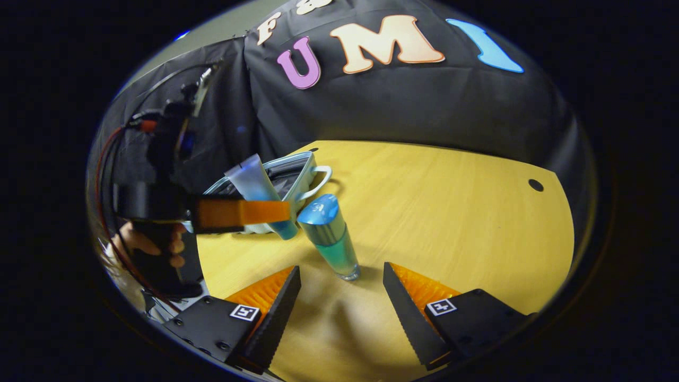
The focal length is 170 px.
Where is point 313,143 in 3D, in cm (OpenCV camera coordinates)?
(-15.0, -34.1, 91.9)

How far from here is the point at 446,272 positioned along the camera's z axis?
182 mm

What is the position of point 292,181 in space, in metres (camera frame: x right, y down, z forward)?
(-0.150, -0.055, 0.514)

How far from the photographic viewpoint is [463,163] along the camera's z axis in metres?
0.388

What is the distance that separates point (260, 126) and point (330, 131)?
0.626m

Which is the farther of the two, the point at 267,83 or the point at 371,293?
the point at 267,83

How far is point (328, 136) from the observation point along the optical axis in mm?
823

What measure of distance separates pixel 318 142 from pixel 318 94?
31.1cm

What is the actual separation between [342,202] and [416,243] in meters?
0.200

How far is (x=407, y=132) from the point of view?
55.7 cm

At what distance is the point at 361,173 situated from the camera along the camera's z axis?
1.597 feet

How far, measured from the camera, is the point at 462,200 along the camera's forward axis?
28.4 cm

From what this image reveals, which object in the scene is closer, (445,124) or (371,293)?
(371,293)

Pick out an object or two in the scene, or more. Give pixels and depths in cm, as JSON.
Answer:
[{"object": "green bottle", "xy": [331, 239], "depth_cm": 15.2}]

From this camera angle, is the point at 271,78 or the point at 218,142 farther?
the point at 218,142

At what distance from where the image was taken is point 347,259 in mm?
184

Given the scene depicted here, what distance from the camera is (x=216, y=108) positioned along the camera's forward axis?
2.519 ft

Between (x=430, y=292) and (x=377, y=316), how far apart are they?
12.0 centimetres
